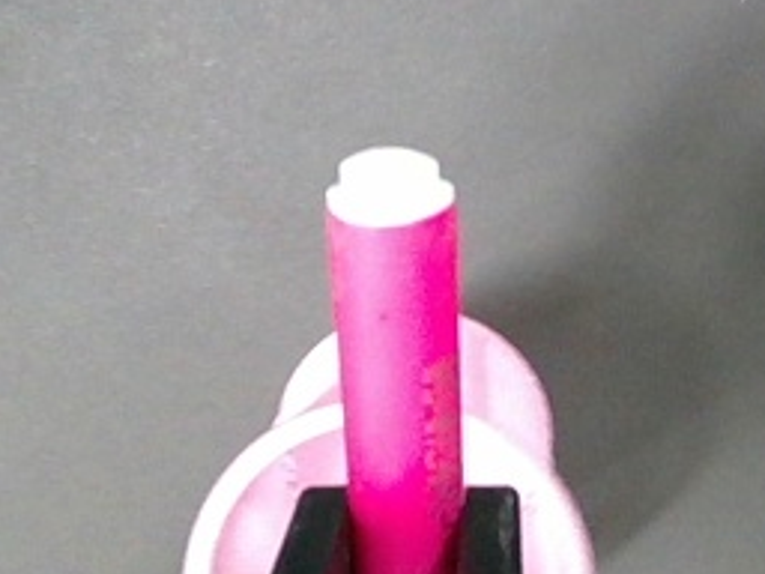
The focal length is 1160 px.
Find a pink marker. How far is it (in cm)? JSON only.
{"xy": [392, 201], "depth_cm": 13.5}
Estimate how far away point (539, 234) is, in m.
0.34
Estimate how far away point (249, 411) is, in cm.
34.6
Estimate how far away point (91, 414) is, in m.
0.35
